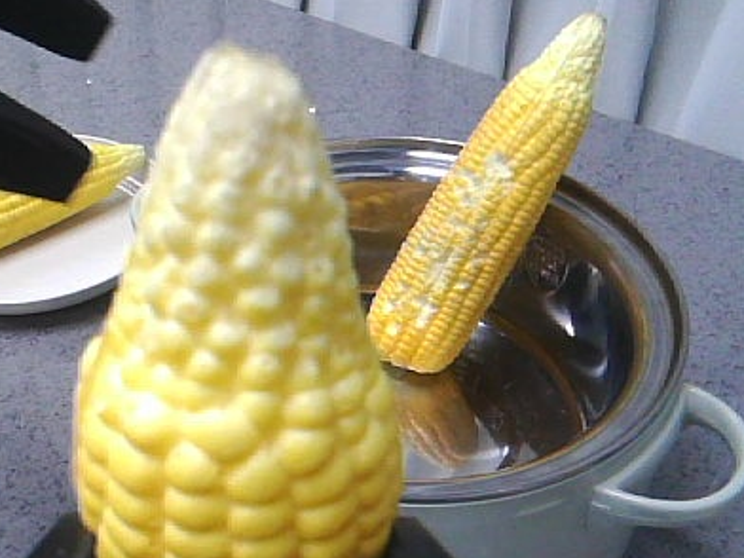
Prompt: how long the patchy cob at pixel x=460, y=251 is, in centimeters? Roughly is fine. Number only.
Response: 18

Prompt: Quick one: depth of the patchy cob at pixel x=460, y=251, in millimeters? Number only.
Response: 445

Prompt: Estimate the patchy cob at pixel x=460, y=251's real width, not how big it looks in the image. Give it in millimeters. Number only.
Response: 45

